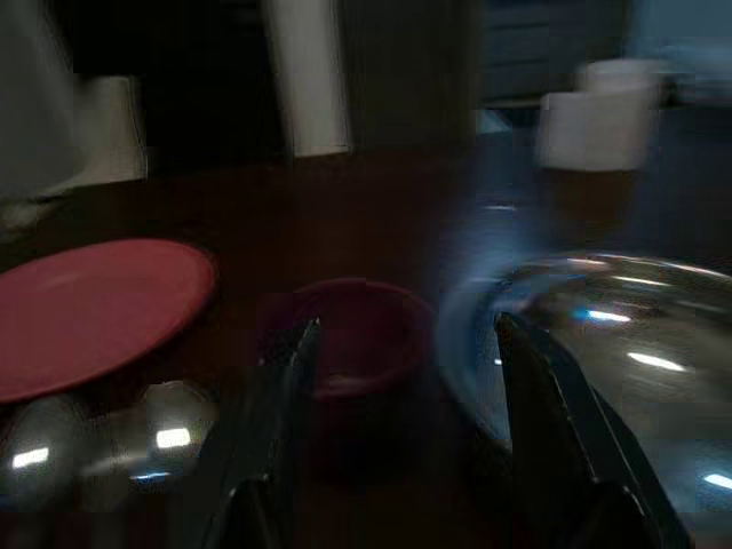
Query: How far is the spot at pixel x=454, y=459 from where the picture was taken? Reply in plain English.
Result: The camera is separated from the spot at pixel x=454, y=459 by 23.6 centimeters.
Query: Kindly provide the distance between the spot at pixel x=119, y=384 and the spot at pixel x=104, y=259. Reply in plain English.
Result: The direct distance between the spot at pixel x=119, y=384 and the spot at pixel x=104, y=259 works out to 21.4 centimeters.
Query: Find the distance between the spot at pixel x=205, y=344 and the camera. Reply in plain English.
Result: Relative to the camera, the spot at pixel x=205, y=344 sits at a depth of 33.9 centimeters.
